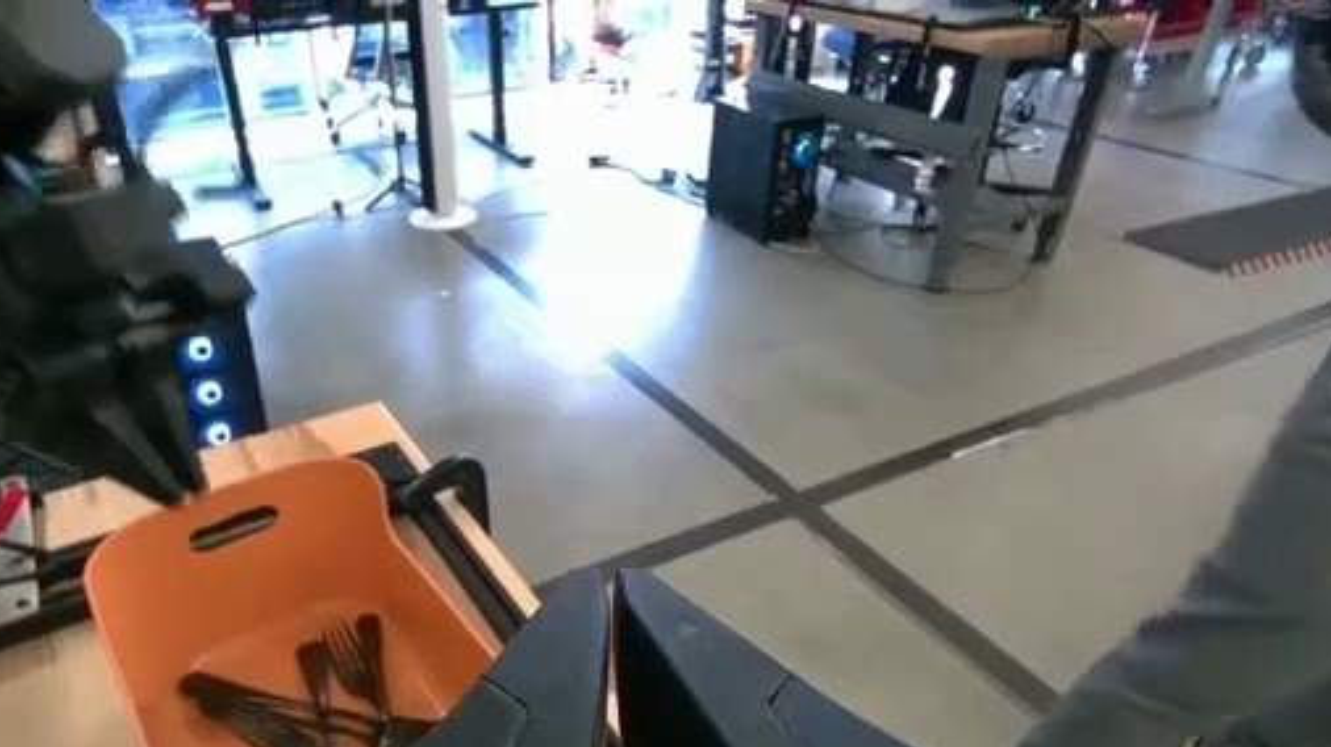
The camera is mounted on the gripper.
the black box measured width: 0.46 m.
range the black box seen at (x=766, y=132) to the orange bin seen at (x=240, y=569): 3.44 m.
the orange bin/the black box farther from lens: The black box.
